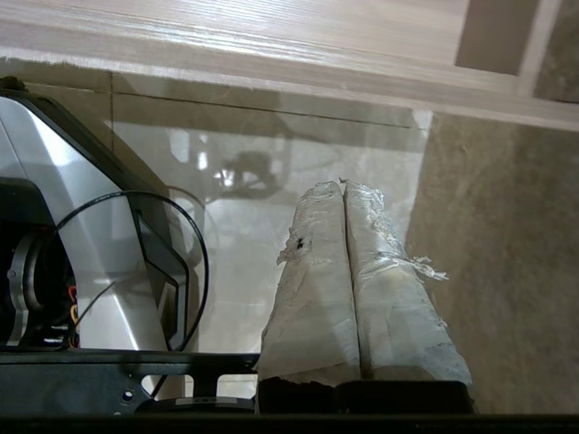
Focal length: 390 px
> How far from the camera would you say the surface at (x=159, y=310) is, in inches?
Roughly 21.7 inches from the viewpoint.
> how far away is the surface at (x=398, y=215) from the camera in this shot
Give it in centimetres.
That's 71.9 centimetres.
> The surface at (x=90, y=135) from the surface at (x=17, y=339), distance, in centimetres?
Roughly 29.4 centimetres in a straight line.
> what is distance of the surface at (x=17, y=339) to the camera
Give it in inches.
The depth is 20.9 inches.
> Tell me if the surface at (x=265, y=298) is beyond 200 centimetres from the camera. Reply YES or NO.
NO.
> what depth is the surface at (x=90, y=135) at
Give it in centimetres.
About 49.7 centimetres.
